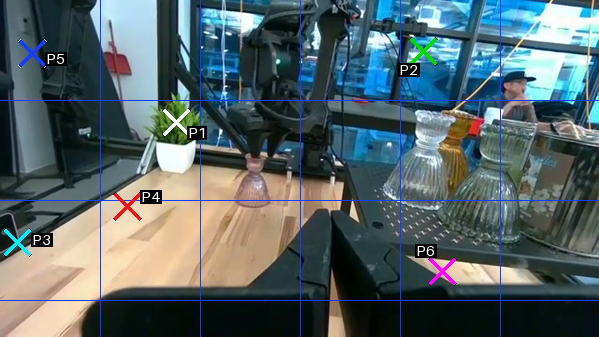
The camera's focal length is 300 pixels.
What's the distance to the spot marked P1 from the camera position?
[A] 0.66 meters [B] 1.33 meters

A

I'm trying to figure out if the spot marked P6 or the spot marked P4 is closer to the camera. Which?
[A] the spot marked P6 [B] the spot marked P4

A

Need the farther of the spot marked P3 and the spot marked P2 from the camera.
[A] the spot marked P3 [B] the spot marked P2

B

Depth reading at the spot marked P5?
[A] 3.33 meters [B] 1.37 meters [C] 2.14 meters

C

